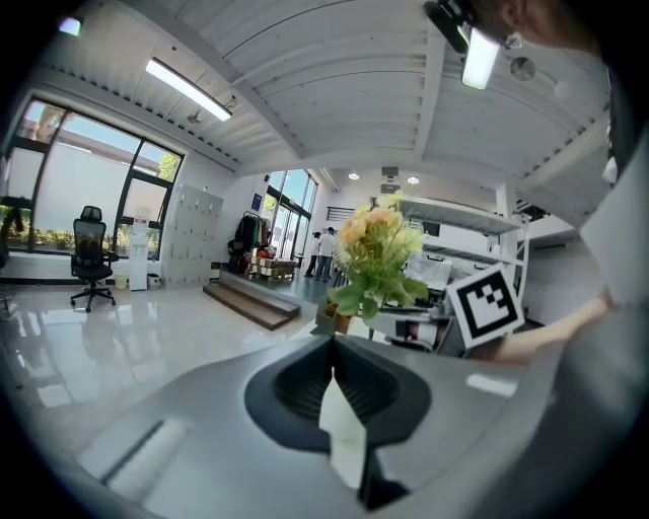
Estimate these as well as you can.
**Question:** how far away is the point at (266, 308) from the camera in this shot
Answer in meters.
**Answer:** About 2.249 meters from the camera.

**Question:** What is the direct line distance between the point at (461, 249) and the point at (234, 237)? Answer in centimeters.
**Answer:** That's roughly 426.7 centimeters.

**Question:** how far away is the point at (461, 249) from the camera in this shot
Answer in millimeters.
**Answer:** 1228 millimeters, roughly.

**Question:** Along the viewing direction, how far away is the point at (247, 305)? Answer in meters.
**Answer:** 2.209 meters, roughly.

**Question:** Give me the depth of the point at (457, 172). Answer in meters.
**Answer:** The depth is 1.611 meters.

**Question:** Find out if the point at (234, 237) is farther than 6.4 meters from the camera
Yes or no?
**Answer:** no

